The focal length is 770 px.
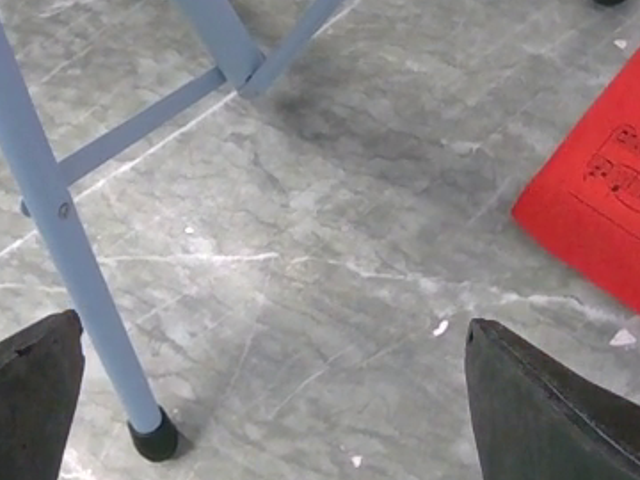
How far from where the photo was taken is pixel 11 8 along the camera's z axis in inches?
17.13

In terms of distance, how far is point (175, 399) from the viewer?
1.173ft

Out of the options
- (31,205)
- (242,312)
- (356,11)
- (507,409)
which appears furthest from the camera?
(356,11)

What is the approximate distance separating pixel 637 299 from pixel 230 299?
179 millimetres

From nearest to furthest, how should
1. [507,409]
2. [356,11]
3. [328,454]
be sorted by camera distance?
[507,409] < [328,454] < [356,11]

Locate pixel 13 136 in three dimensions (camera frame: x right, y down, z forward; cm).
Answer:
(-8.4, -2.9, 20.9)

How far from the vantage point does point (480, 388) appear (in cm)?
13.8

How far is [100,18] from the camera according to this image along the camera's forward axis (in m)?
0.419

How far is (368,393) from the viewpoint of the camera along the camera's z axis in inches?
13.37

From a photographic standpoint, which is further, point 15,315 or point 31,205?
point 15,315

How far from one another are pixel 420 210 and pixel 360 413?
3.74 inches

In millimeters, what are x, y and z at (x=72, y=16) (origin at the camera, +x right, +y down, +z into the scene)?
(-138, -124, 424)

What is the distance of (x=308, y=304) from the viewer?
0.355 meters

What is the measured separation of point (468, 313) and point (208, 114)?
6.41 inches

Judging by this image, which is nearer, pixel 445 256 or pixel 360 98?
pixel 445 256

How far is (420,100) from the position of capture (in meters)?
0.368

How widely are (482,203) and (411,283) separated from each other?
0.048 m

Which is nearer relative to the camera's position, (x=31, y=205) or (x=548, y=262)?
(x=31, y=205)

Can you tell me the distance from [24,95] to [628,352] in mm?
253

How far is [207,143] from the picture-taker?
386mm

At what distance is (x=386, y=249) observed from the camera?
1.161 ft

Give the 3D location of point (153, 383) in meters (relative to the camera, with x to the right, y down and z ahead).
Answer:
(-0.079, 0.067, 0.362)
